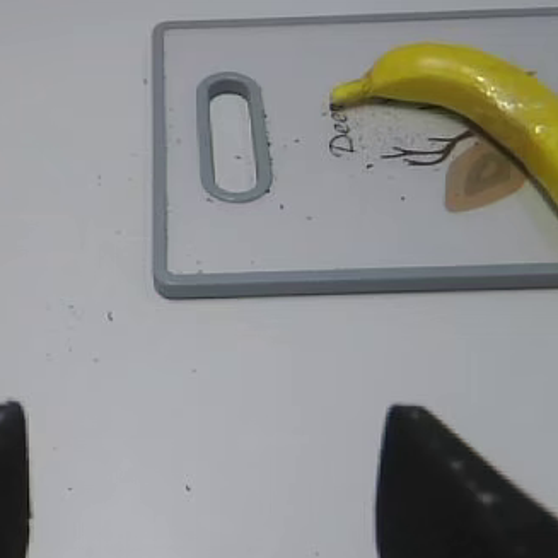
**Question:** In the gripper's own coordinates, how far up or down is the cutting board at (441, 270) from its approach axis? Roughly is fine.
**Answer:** down: 4 inches

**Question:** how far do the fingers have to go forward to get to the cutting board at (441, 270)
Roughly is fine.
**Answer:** 11 inches

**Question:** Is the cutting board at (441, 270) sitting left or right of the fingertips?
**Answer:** right

